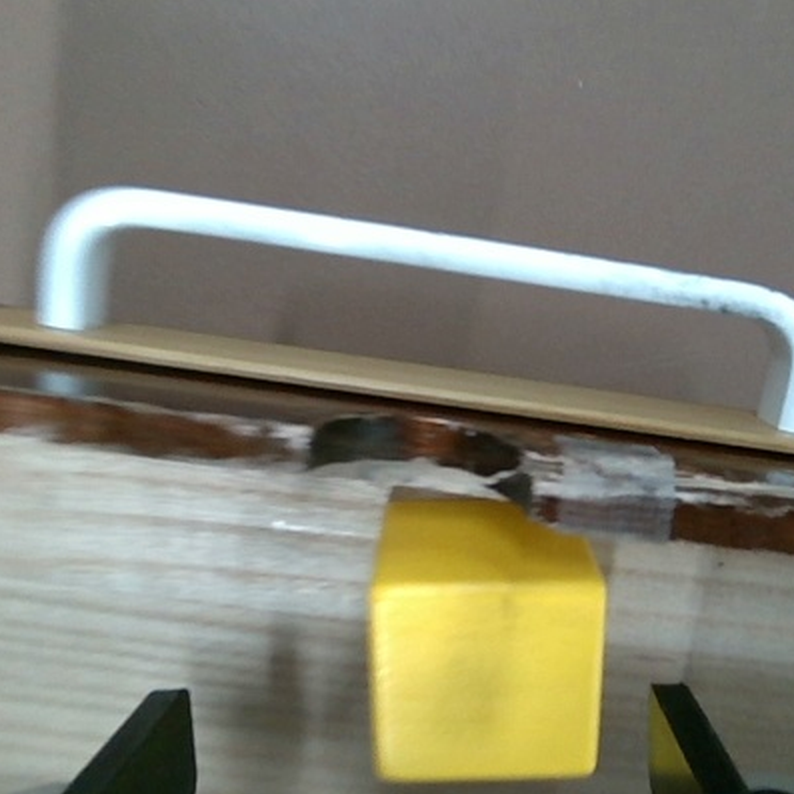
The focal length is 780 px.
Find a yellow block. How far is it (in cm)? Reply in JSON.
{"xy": [483, 639], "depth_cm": 15.2}
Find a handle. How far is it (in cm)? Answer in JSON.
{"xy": [429, 253], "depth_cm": 15.6}
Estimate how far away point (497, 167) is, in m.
0.30
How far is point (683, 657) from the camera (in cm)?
21.6
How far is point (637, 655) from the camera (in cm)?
21.6
